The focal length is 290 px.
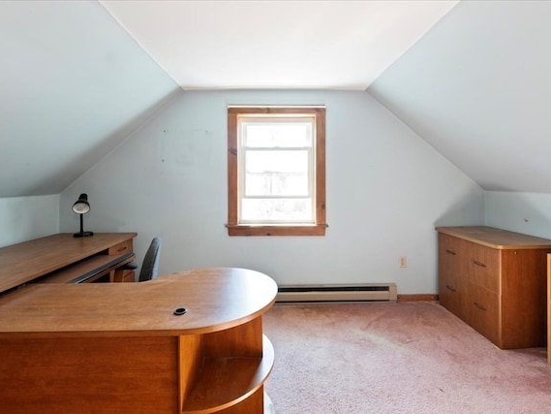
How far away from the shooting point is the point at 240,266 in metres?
3.14

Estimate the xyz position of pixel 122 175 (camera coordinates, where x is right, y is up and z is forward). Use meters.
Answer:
(-1.61, 0.34, 3.09)

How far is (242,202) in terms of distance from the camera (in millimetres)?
3211

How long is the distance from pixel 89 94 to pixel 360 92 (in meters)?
2.48

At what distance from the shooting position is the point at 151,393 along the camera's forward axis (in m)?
1.08

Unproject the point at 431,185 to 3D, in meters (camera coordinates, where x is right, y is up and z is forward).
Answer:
(1.68, 0.23, 3.16)

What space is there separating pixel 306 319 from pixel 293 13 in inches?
95.7

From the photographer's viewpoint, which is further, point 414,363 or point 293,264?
point 293,264

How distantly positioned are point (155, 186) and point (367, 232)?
2311 mm

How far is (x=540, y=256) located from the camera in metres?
2.25

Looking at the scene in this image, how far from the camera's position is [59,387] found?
1.08 m

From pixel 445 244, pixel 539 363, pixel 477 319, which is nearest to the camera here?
pixel 539 363

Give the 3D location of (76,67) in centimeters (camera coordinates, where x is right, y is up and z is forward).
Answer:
(-118, 83, 175)

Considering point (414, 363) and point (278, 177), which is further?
point (278, 177)

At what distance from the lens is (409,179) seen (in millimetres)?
3156

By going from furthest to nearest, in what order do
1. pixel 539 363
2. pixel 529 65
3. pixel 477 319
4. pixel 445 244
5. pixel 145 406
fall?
pixel 445 244, pixel 477 319, pixel 539 363, pixel 529 65, pixel 145 406

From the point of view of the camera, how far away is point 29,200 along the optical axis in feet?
8.76

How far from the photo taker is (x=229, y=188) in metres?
3.11

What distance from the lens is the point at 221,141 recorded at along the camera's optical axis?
309cm

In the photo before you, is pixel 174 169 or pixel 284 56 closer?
pixel 284 56

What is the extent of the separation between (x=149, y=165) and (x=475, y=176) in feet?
11.2

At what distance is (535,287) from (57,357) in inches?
120

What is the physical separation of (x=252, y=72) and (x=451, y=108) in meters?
1.65
